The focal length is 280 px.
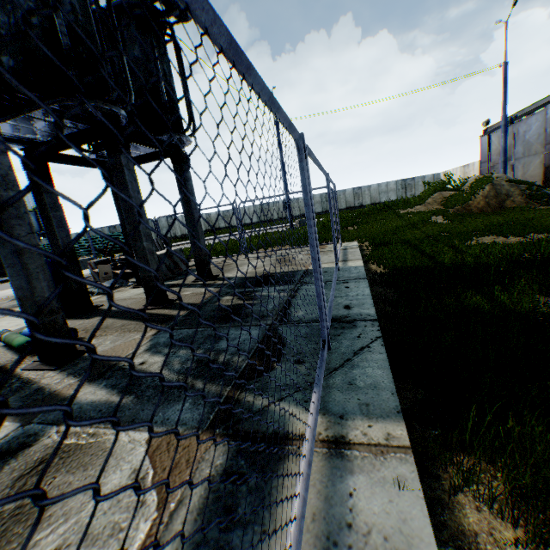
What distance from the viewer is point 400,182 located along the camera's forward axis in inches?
1578

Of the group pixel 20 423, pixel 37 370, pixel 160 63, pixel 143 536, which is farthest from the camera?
pixel 160 63

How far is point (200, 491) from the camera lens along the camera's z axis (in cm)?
166

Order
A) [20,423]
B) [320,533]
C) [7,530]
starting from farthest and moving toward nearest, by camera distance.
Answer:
[20,423] → [7,530] → [320,533]

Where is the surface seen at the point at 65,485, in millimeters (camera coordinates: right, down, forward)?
(-1412, 1418, 1855)

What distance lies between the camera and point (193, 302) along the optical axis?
5.84m

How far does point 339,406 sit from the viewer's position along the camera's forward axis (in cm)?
216

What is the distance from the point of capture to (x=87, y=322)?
5.60 meters

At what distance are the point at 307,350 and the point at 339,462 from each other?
144 centimetres

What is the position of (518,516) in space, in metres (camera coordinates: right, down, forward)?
(1.21, 1.20, 1.36)

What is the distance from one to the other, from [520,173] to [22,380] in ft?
98.1

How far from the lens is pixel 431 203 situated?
1454cm

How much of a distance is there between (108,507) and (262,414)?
1094mm

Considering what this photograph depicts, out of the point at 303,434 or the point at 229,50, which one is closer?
the point at 229,50

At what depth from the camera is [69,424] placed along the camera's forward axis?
0.34m

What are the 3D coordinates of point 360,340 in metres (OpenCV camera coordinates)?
(0.97, 0.75, 3.12)

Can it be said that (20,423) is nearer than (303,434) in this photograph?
No

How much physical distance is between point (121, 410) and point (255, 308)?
255cm

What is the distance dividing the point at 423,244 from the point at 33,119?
936 cm

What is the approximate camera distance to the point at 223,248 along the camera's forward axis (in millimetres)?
15305

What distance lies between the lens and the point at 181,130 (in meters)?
7.20

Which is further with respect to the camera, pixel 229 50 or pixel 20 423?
pixel 20 423

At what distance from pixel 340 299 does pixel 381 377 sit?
218cm
